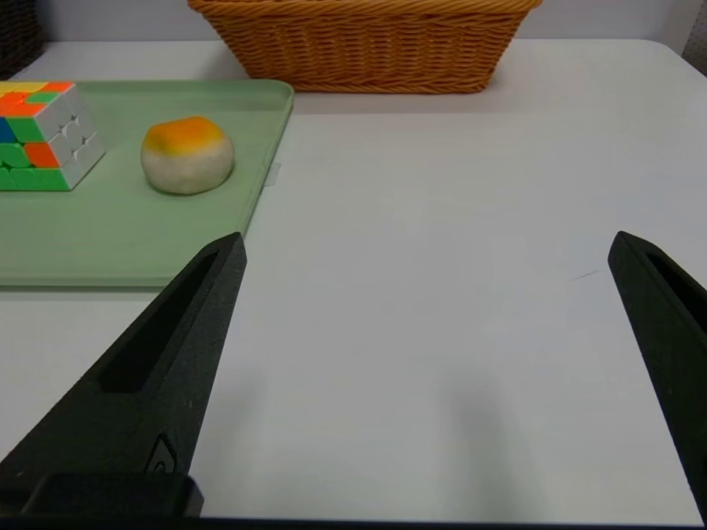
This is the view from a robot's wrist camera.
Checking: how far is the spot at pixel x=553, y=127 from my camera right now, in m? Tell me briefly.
The range from the camera to the spot at pixel x=553, y=127 is 0.395 metres.
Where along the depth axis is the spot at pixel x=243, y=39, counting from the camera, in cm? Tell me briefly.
Looking through the camera, the spot at pixel x=243, y=39 is about 42.2 centimetres away.
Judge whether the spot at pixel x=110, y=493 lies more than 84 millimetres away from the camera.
No
